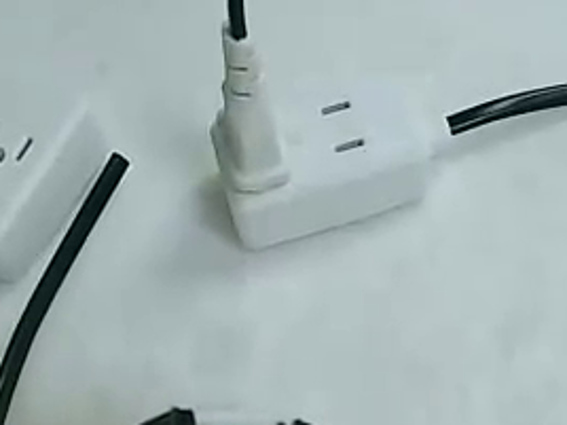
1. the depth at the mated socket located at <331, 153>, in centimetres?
about 23.3 cm
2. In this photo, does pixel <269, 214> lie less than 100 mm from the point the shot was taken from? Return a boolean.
false
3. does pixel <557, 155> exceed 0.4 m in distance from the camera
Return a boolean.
false
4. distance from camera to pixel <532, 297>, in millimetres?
about 225 mm
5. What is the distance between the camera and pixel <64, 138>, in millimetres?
about 254 mm
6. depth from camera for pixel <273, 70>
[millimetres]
about 276 mm
